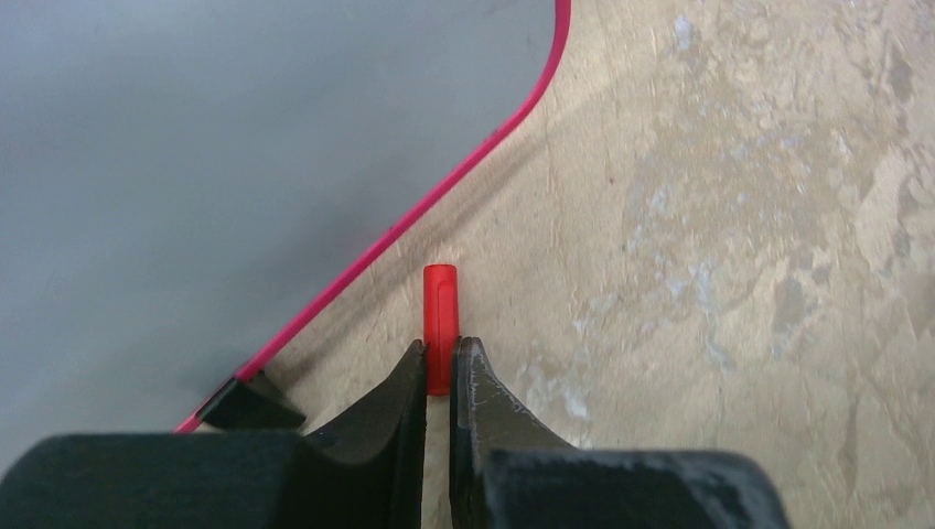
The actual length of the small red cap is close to 4.2 cm.
